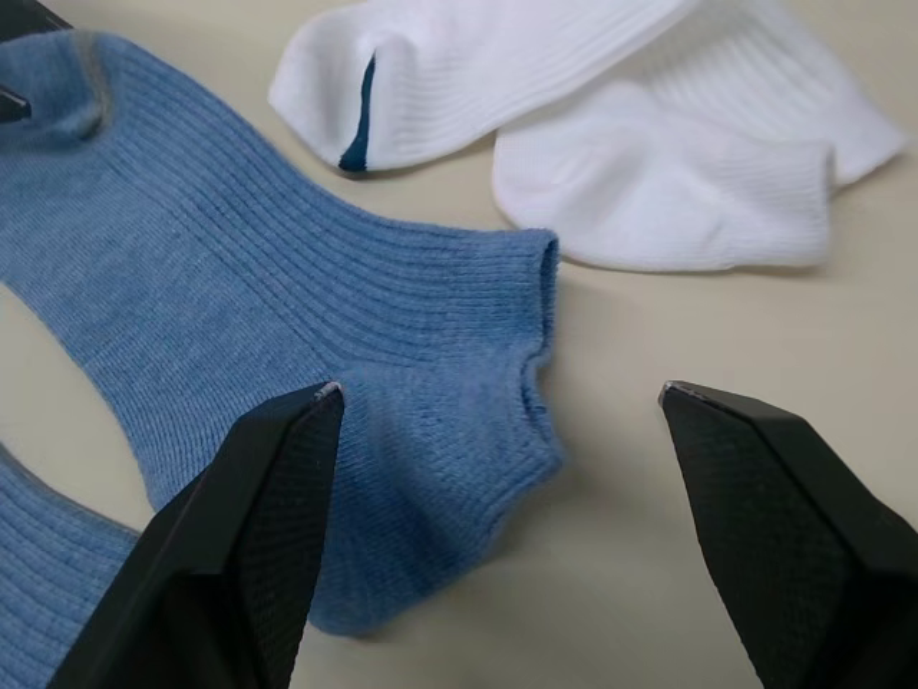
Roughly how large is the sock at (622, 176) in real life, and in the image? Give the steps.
True size ≈ 8.4 cm
Endpoints: (498, 136), (827, 243)
Size in the image = √((827 - 498)² + (243 - 136)²) = 346 px
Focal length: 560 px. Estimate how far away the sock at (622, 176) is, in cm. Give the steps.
Depth = focal length × true size / size in the image = 560 × 8.4 / 346 = 13.6 cm
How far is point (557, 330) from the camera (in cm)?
11.7
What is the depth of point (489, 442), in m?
0.100
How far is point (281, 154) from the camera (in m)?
0.155
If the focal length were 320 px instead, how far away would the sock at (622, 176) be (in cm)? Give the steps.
Depth = focal length × true size / size in the image = 320 × 8.4 / 346 = 7.8 cm
